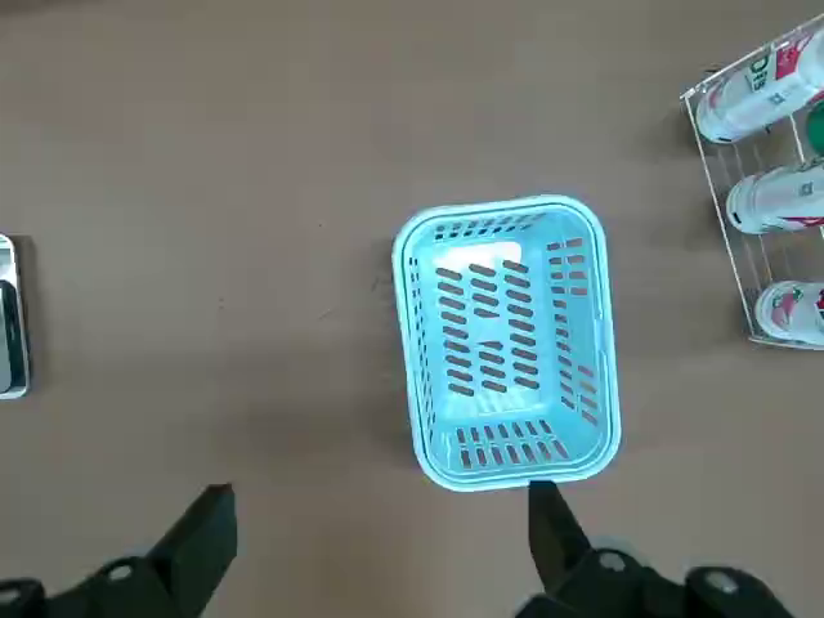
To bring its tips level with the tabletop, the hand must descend 18.6 inches.
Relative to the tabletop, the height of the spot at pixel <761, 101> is 6.0 inches.
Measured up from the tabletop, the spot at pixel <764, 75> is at 6.5 inches.
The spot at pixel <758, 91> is 6.1 inches above the tabletop.
